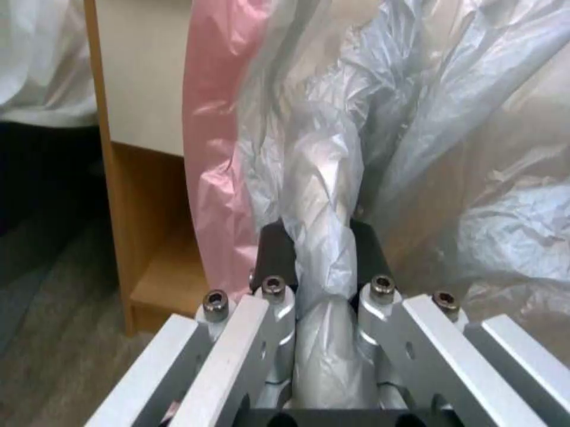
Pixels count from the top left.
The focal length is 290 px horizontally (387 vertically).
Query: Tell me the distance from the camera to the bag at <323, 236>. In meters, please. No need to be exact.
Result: 0.10 m.
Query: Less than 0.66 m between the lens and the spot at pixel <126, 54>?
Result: Yes.
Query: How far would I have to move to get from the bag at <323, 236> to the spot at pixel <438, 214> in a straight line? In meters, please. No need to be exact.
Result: 0.09 m.
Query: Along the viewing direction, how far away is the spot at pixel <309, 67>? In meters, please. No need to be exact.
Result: 0.14 m.
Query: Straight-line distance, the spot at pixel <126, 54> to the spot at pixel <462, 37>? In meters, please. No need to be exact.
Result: 0.33 m.
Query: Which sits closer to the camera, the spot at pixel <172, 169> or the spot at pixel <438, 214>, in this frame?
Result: The spot at pixel <438, 214>.
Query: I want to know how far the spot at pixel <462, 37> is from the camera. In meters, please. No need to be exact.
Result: 0.13 m.
